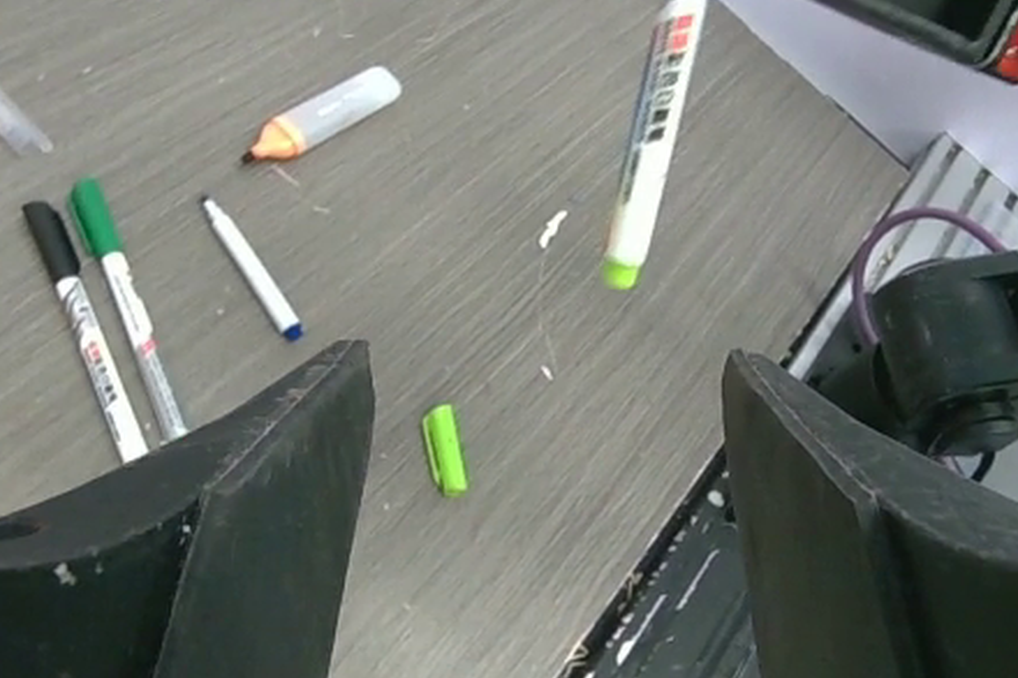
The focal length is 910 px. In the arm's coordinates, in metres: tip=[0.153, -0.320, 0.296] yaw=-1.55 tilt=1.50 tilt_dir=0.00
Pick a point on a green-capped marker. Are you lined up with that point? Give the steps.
Green-capped marker: pixel (135, 322)
Going straight down, the gripper lands at: (282, 671)
Gap right in the image ≈ -0.089 m
Gap up in the image ≈ 0.132 m
Image right, in the arm's axes = (cos(yaw), sin(yaw)) = (cos(-1.55), sin(-1.55)) = (0.021, -1.000)
Image up, in the arm's axes = (-sin(yaw), cos(yaw)) = (1.000, 0.021)
Move = gap right × image right + gap up × image up = -0.089 × (0.021, -1.000) + 0.132 × (1.000, 0.021) = (0.130, 0.092) m
Goal = tip + move = (0.153, -0.320) + (0.130, 0.092) = (0.283, -0.228) m
Length of the move = √(0.130² + 0.092²) = 0.159 m
Lined up (within 0.02 m)? 0.159 ≥ 0.02, so no
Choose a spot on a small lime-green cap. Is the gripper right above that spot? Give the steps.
Small lime-green cap: pixel (445, 447)
Going straight down, the gripper lands at: (282, 671)
Gap right in the image ≈ 0.055 m
Gap up in the image ≈ 0.101 m
Image right, in the arm's axes = (cos(yaw), sin(yaw)) = (cos(-1.55), sin(-1.55)) = (0.021, -1.000)
Image up, in the arm's axes = (-sin(yaw), cos(yaw)) = (1.000, 0.021)
Move = gap right × image right + gap up × image up = 0.055 × (0.021, -1.000) + 0.101 × (1.000, 0.021) = (0.102, -0.053) m
Goal = tip + move = (0.153, -0.320) + (0.102, -0.053) = (0.255, -0.373) m
Length of the move = √(0.102² + (-0.053)²) = 0.115 m
Lined up (within 0.02 m)? 0.115 ≥ 0.02, so no
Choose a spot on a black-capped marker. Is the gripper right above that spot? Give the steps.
Black-capped marker: pixel (89, 339)
Going straight down, the gripper lands at: (282, 671)
Gap right in the image ≈ -0.106 m
Gap up in the image ≈ 0.120 m
Image right, in the arm's axes = (cos(yaw), sin(yaw)) = (cos(-1.55), sin(-1.55)) = (0.021, -1.000)
Image up, in the arm's axes = (-sin(yaw), cos(yaw)) = (1.000, 0.021)
Move = gap right × image right + gap up × image up = -0.106 × (0.021, -1.000) + 0.120 × (1.000, 0.021) = (0.118, 0.109) m
Goal = tip + move = (0.153, -0.320) + (0.118, 0.109) = (0.271, -0.211) m
Length of the move = √(0.118² + 0.109²) = 0.161 m
Lined up (within 0.02 m)? 0.161 ≥ 0.02, so no
